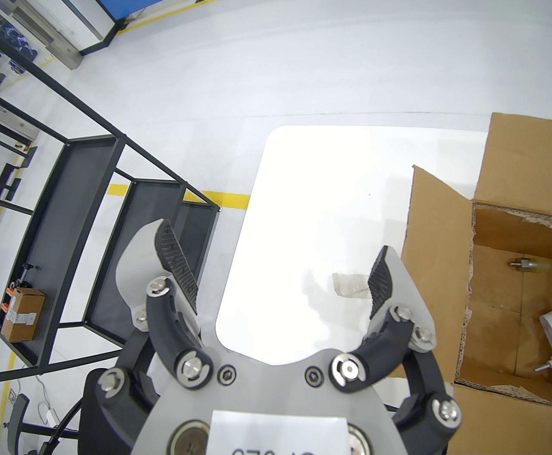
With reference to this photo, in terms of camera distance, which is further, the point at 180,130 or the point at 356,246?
the point at 180,130

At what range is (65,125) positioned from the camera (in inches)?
87.03

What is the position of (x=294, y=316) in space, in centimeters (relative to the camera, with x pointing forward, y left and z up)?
(43.3, -5.5, -17.7)

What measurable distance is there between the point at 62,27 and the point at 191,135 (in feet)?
9.649

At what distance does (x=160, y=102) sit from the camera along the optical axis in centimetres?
179.9

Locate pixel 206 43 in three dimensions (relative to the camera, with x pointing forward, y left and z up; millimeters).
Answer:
(1873, 589, 1791)

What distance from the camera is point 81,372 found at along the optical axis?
1.280 metres

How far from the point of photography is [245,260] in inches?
19.63

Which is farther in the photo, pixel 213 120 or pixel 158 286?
pixel 213 120

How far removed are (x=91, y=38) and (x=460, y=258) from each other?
4268mm

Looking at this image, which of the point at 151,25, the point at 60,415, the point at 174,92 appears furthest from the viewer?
the point at 151,25

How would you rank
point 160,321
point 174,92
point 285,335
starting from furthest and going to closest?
point 174,92, point 285,335, point 160,321

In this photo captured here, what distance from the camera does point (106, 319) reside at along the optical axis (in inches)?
36.67

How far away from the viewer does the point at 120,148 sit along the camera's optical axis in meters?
0.684

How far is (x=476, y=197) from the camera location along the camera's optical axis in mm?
258

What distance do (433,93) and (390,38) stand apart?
1.915 feet

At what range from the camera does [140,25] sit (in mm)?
2423

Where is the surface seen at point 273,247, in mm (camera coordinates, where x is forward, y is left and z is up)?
(489, -12, -38)

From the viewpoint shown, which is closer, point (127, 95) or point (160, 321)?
point (160, 321)

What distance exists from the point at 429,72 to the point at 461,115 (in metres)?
0.370

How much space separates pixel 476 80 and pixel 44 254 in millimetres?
2256

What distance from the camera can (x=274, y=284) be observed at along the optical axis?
18.27 inches

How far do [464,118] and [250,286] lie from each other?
1447mm
